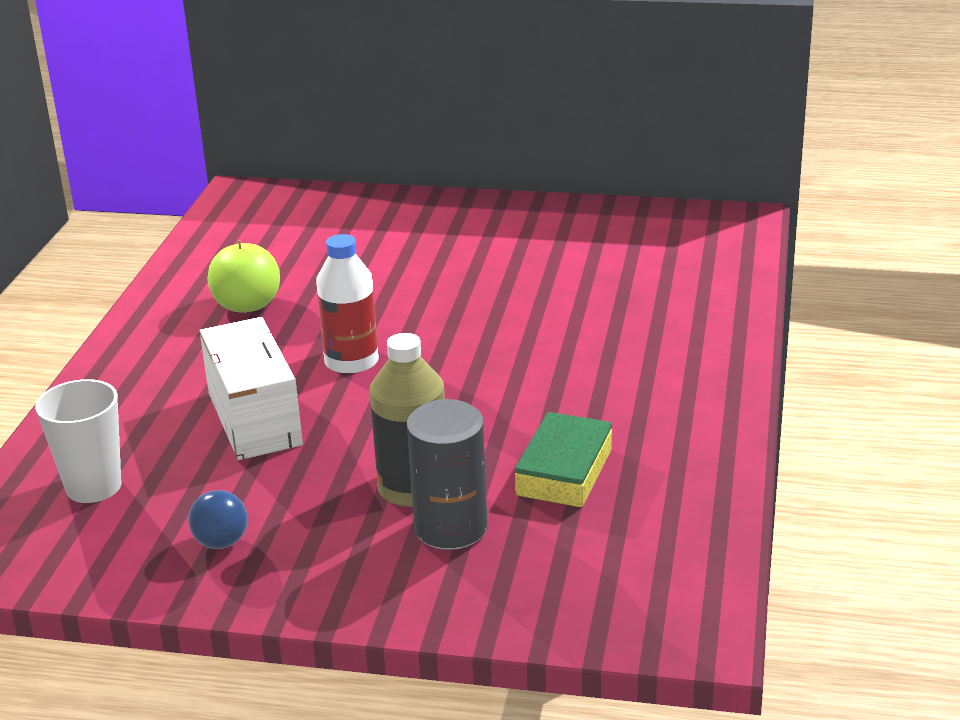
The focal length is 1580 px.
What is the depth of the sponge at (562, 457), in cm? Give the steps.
True size ≈ 7.4 cm
Edge pixels: (524, 451), (602, 465)
Apparent size = sqrt((602 - 524)^2 + (465 - 451)^2) = 79 px
Distance = focal length * true size / apparent size = 1580 * 7.4 / 79 = 148.0 cm
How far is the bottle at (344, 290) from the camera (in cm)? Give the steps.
True size ≈ 14.9 cm
Edge pixels: (340, 234), (352, 372)
Apparent size = sqrt((352 - 340)^2 + (372 - 234)^2) = 139 px
Distance = focal length * true size / apparent size = 1580 * 14.9 / 139 = 169.4 cm
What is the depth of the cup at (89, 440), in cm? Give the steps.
True size ≈ 11.6 cm
Edge pixels: (69, 381), (108, 497)
Apparent size = sqrt((108 - 69)^2 + (497 - 381)^2) = 122 px
Distance = focal length * true size / apparent size = 1580 * 11.6 / 122 = 150.2 cm
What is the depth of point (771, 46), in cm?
187.5
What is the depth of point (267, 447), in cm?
153.9
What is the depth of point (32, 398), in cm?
283.2
